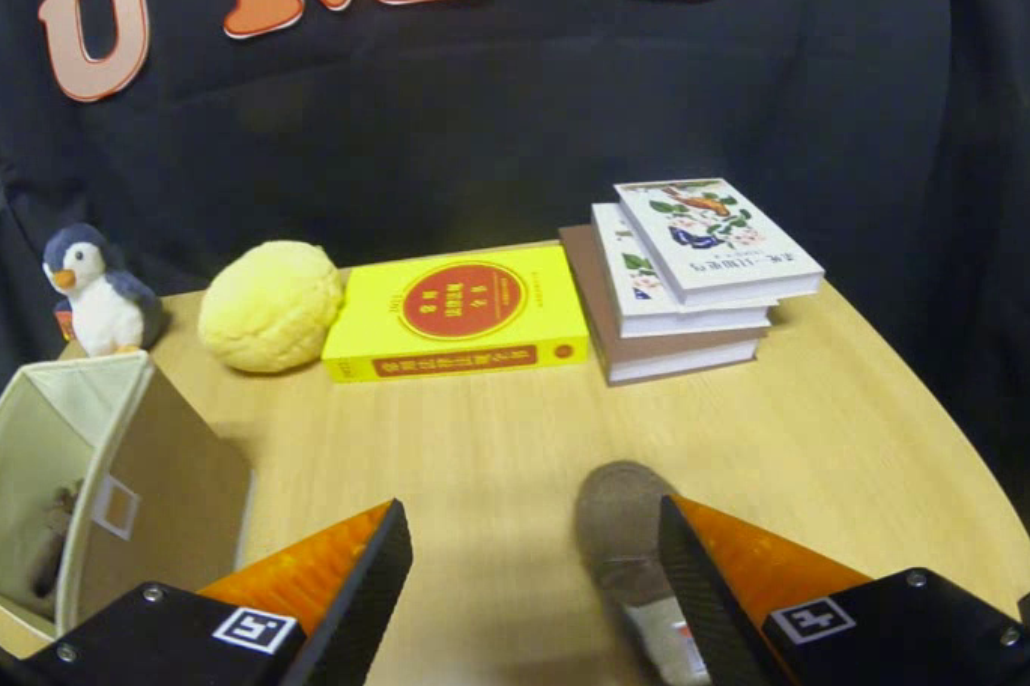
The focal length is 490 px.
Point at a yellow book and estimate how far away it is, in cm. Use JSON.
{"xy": [462, 313], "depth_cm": 48.1}
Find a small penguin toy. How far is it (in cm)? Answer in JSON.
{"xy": [115, 324], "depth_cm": 45.3}
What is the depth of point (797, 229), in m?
0.719
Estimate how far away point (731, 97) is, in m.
0.589
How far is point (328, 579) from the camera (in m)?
0.090
